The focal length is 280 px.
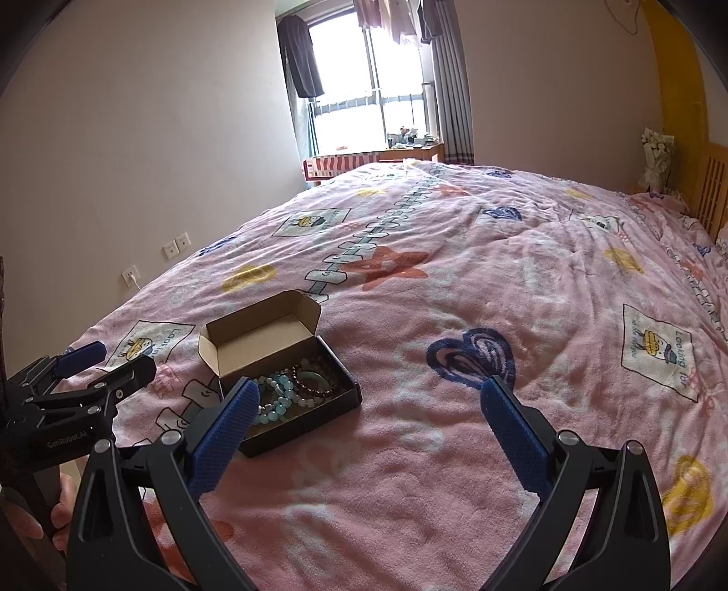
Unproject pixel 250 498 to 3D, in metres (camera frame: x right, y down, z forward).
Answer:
(-0.117, 0.201, 0.212)

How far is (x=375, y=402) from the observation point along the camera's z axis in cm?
30.6

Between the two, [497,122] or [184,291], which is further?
[497,122]

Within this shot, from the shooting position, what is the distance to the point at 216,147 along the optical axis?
1377mm

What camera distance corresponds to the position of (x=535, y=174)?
1081 millimetres

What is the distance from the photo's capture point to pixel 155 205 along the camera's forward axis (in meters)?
1.150

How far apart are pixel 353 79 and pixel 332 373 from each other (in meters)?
3.063

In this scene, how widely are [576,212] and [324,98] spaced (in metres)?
2.896

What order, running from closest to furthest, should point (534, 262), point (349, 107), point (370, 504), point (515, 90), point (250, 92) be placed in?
1. point (370, 504)
2. point (534, 262)
3. point (515, 90)
4. point (250, 92)
5. point (349, 107)

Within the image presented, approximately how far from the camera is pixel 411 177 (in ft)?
3.501

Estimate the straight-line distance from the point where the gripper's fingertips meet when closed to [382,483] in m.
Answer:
0.168

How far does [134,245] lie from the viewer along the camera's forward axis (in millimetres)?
1093

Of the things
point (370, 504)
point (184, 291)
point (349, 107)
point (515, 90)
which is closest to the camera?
point (370, 504)

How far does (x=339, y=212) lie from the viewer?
813 millimetres

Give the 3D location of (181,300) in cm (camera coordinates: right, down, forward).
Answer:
(-40.6, 0.2, 51.6)

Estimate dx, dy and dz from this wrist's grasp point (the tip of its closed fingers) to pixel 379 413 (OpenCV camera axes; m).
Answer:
(0.013, 0.089, 0.163)

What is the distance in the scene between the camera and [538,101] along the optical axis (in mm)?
1207

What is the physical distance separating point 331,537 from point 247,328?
12.74 inches

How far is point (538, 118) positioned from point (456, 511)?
6.691 ft

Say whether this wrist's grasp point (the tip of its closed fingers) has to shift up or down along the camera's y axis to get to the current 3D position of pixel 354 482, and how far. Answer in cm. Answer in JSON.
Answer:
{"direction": "down", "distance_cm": 13.9}

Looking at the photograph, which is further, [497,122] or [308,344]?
[497,122]

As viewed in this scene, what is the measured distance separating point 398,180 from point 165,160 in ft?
4.227

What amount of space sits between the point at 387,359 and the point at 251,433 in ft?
0.635

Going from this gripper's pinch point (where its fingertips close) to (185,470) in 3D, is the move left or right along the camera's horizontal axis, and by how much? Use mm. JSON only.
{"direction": "left", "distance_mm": 57}

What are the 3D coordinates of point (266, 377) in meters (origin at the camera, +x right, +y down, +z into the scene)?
(-0.129, 0.100, 0.337)

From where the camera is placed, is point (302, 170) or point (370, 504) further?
point (302, 170)

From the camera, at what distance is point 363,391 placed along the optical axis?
0.322 metres
